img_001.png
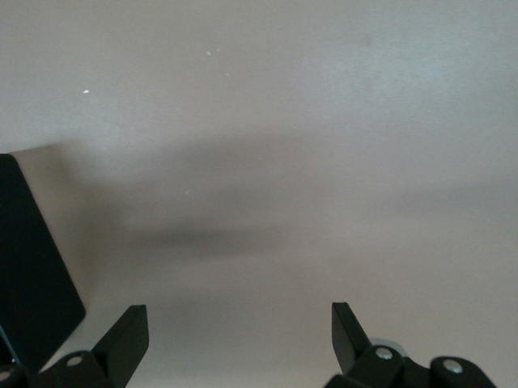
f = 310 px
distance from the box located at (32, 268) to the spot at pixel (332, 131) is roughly 34 centimetres
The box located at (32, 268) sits 33 centimetres from the camera.
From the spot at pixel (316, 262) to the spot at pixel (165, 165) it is 19 centimetres.
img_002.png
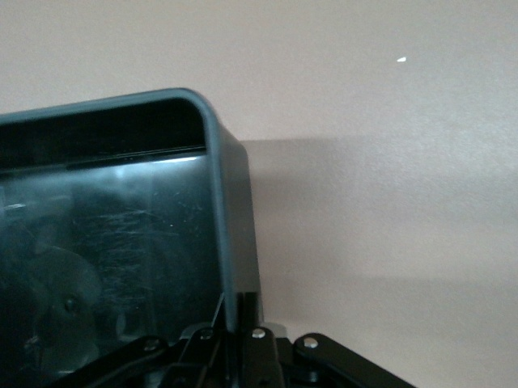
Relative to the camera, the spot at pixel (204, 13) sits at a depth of 21 centimetres.
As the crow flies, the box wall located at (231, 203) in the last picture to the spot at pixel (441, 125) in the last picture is 14 centimetres.
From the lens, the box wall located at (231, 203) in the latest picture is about 14 centimetres away.
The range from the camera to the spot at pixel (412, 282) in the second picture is 20 centimetres.
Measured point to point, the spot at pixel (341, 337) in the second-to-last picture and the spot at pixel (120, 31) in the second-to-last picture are 33 centimetres apart.
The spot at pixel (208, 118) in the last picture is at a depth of 12 centimetres.
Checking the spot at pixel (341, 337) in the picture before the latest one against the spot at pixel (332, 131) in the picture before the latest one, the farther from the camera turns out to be the spot at pixel (332, 131) in the picture before the latest one.
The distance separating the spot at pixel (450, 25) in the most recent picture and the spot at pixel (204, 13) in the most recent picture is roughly 15 centimetres.
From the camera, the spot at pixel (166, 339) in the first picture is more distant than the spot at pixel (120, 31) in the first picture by 8 centimetres.
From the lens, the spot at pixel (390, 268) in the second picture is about 20 centimetres away.
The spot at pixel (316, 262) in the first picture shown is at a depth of 34 centimetres.
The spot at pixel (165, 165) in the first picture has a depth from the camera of 33 centimetres.
